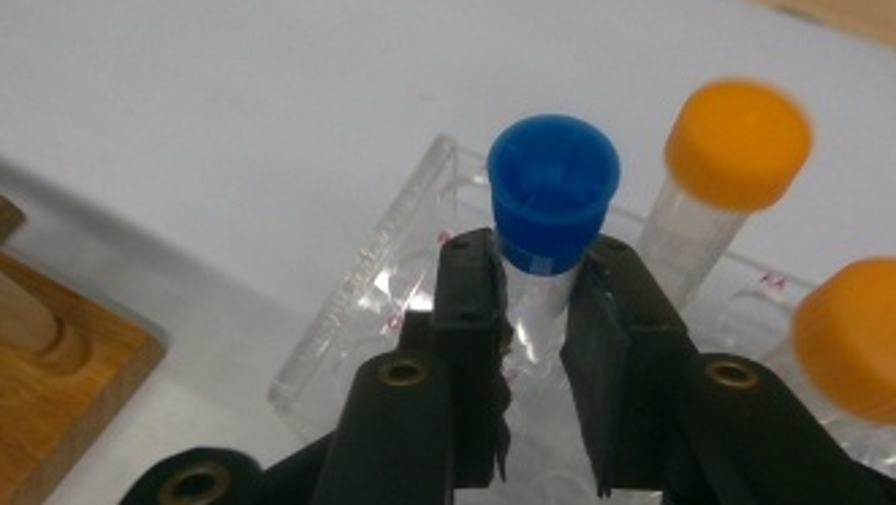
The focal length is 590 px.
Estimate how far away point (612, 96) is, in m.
0.266
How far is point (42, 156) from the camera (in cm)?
23.5
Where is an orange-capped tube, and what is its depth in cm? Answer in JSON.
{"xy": [737, 147], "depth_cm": 9.2}
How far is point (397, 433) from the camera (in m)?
0.061
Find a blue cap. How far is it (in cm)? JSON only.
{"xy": [552, 161], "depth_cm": 7.2}
